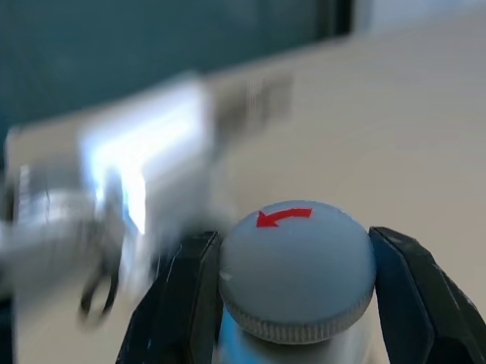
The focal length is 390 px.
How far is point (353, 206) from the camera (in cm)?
42.9
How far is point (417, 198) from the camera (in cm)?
43.0
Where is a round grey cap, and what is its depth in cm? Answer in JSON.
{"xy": [297, 261], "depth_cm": 11.7}
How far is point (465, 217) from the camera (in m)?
0.40
